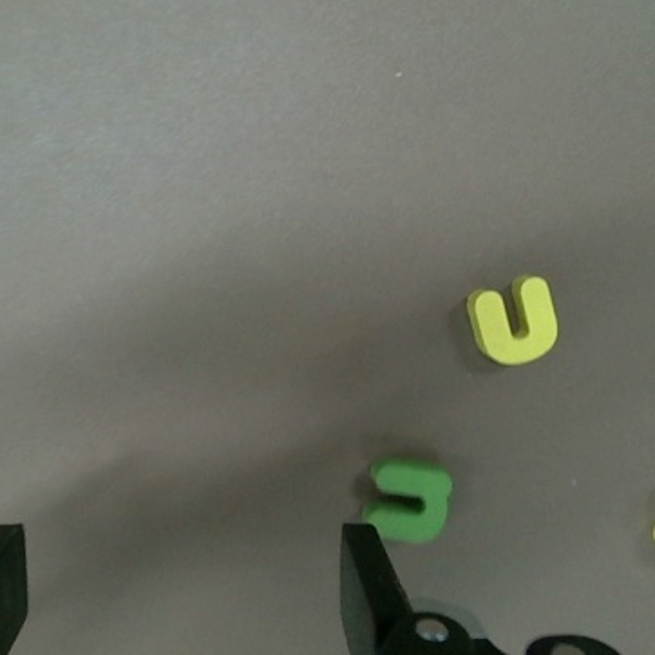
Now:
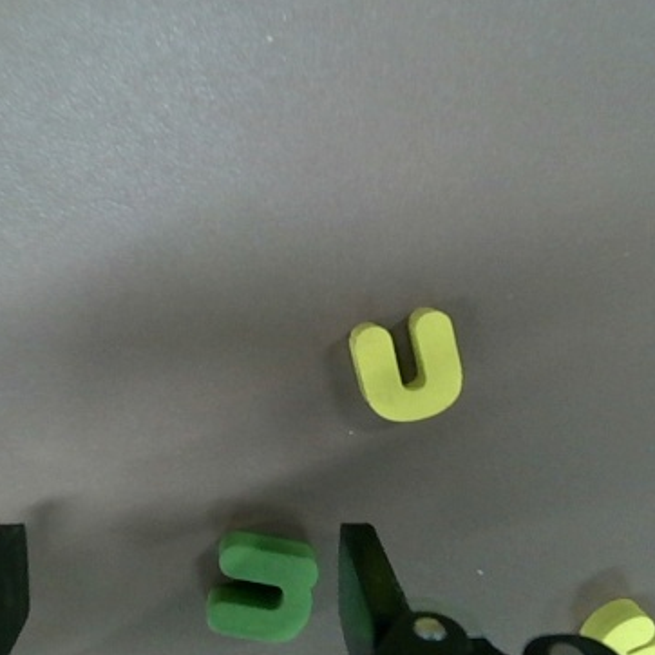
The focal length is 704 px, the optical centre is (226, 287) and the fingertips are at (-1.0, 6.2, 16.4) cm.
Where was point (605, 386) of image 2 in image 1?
out of view
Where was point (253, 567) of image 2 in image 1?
[402, 482]
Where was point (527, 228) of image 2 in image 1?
[603, 210]
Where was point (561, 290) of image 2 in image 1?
[632, 257]
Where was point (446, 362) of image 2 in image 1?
[544, 317]
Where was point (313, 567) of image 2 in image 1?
[448, 480]
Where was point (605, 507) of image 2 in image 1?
out of view
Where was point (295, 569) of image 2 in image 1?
[434, 482]
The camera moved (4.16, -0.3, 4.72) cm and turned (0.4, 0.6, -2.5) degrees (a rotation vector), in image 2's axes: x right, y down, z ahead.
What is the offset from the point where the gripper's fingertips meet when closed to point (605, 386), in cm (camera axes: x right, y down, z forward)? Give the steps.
In image 1: out of view, so can't triangulate
Depth ≈ 17.0 cm
Right of the camera = (x - centre x) × depth / focal length = (605 - 226) × 17.0 / 704 = 9.2 cm
Down from the camera = (y - centre y) × depth / focal length = (386 - 287) × 17.0 / 704 = 2.4 cm
From the fingertips = (right, down, depth) - fingertips = (9.2, 2.4, 17.0) - (-1.0, 6.2, 16.4) = (10.2, -3.8, 0.6) cm
Would the fingertips close on that exact spot? no
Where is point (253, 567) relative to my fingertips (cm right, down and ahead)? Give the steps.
In image 1: (402, 482)
Lens distortion: small
Without the rotation = (402, 482) rotated by (-0.4, -0.6, 2.5) degrees = (386, 494)
Parallax in x = 386 - 253 = 133 px
Pixels from centre = 386 - 226 = 160 px
Depth = (focal length × move right - pixels from centre × move ahead) / parallax = (704 × 4.16 - 160 × 4.72) / 133 = (2928.64 - 755.2) / 133 = 2173.44 / 133 = 16.3 cm
Right of the camera = (x - centre x) × depth / focal length = (253 - 226) × 16.3 / 704 = 0.6 cm
Down from the camera = (y - centre y) × depth / focal length = (567 - 287) × 16.3 / 704 = 6.5 cm
From the fingertips = (right, down, depth) - fingertips = (0.6, 6.5, 16.3) - (-1.0, 6.2, 16.4) = (1.6, 0.3, -0.1) cm
Would the fingertips close on that exact spot? yes
